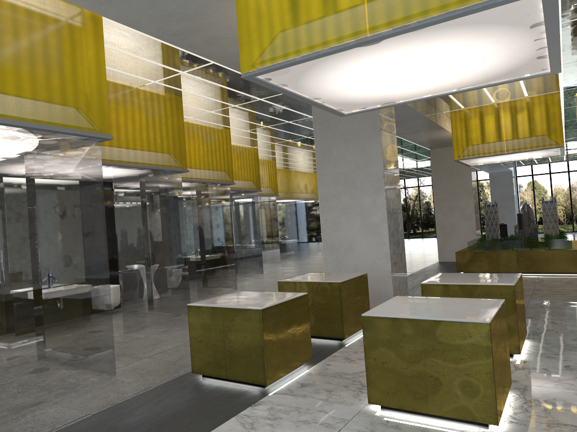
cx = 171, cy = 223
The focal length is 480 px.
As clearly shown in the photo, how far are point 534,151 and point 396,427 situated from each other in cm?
1488

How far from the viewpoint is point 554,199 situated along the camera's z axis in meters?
17.7

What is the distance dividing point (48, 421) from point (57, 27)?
5543 millimetres

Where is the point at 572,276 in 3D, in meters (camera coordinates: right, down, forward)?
(12.77, 1.70, 15.34)

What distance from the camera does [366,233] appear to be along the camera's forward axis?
37.8 ft

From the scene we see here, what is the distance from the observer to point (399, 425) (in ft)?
17.2

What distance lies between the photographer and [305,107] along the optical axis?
594 inches

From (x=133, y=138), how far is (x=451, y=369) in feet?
27.1

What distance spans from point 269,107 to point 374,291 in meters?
6.46

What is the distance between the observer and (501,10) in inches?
178

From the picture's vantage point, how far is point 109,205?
1489 centimetres

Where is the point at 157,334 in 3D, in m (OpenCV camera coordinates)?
(-0.32, 2.49, 10.69)

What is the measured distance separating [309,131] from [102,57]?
517 inches

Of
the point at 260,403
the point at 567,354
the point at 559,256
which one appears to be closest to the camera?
the point at 260,403

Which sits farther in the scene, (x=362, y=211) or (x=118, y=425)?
(x=362, y=211)

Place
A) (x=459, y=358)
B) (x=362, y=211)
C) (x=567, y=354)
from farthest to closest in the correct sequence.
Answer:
(x=362, y=211)
(x=567, y=354)
(x=459, y=358)

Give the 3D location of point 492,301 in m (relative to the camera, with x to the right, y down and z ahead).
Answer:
(3.96, 0.97, 5.95)

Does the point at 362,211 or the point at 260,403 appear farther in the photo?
the point at 362,211

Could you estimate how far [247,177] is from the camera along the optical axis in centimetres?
2164

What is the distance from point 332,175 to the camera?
11999mm

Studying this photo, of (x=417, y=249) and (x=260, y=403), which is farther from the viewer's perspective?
(x=417, y=249)

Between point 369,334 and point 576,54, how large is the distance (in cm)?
1093

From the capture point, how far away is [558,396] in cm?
577
